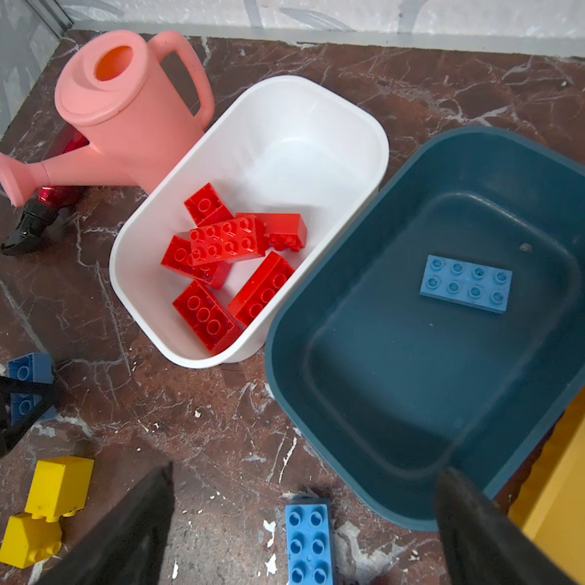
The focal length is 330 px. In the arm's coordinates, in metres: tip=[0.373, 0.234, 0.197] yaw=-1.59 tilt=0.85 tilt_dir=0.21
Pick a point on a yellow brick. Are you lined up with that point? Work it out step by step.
Yellow brick: at (63, 476)
Spot straight below the gripper: (351, 445)
Gap right in the picture ≈ -0.249 m
Gap up in the picture ≈ -0.024 m
Picture right, in the arm's axes = (cos(yaw), sin(yaw)) = (cos(-1.59), sin(-1.59)) = (-0.019, -1.000)
Picture up, in the arm's axes = (-sin(yaw), cos(yaw)) = (1.000, -0.019)
Move = gap right * picture right + gap up * picture up = -0.249 * (-0.019, -1.000) + (-0.024) * (1.000, -0.019) = (-0.019, 0.249) m
Goal = tip + move = (0.373, 0.234) + (-0.019, 0.249) = (0.354, 0.483) m
Length of the move = sqrt((-0.019)^2 + 0.249^2) = 0.250 m
Lined up (within 0.02 m)? 0.250 >= 0.02, so no
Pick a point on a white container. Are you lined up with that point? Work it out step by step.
White container: at (293, 153)
Spot straight below the gripper: (351, 445)
Gap right in the picture ≈ -0.045 m
Gap up in the picture ≈ 0.268 m
Picture right, in the arm's axes = (cos(yaw), sin(yaw)) = (cos(-1.59), sin(-1.59)) = (-0.019, -1.000)
Picture up, in the arm's axes = (-sin(yaw), cos(yaw)) = (1.000, -0.019)
Move = gap right * picture right + gap up * picture up = -0.045 * (-0.019, -1.000) + 0.268 * (1.000, -0.019) = (0.269, 0.040) m
Goal = tip + move = (0.373, 0.234) + (0.269, 0.040) = (0.642, 0.274) m
Length of the move = sqrt(0.269^2 + 0.040^2) = 0.272 m
Lined up (within 0.02 m)? 0.272 >= 0.02, so no
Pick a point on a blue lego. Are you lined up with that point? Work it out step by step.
Blue lego: at (306, 516)
Spot straight below the gripper: (351, 445)
Gap right in the picture ≈ -0.036 m
Gap up in the picture ≈ -0.046 m
Picture right, in the arm's axes = (cos(yaw), sin(yaw)) = (cos(-1.59), sin(-1.59)) = (-0.019, -1.000)
Picture up, in the arm's axes = (-sin(yaw), cos(yaw)) = (1.000, -0.019)
Move = gap right * picture right + gap up * picture up = -0.036 * (-0.019, -1.000) + (-0.046) * (1.000, -0.019) = (-0.045, 0.037) m
Goal = tip + move = (0.373, 0.234) + (-0.045, 0.037) = (0.328, 0.271) m
Length of the move = sqrt((-0.045)^2 + 0.037^2) = 0.058 m
Lined up (within 0.02 m)? 0.058 >= 0.02, so no
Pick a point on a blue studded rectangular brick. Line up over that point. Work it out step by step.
Blue studded rectangular brick: at (475, 285)
Spot straight below the gripper: (351, 445)
Gap right in the picture ≈ 0.104 m
Gap up in the picture ≈ 0.109 m
Picture right, in the arm's axes = (cos(yaw), sin(yaw)) = (cos(-1.59), sin(-1.59)) = (-0.019, -1.000)
Picture up, in the arm's axes = (-sin(yaw), cos(yaw)) = (1.000, -0.019)
Move = gap right * picture right + gap up * picture up = 0.104 * (-0.019, -1.000) + 0.109 * (1.000, -0.019) = (0.107, -0.106) m
Goal = tip + move = (0.373, 0.234) + (0.107, -0.106) = (0.480, 0.128) m
Length of the move = sqrt(0.107^2 + (-0.106)^2) = 0.151 m
Lined up to begin with (within 0.02 m)? 0.151 >= 0.02, so no
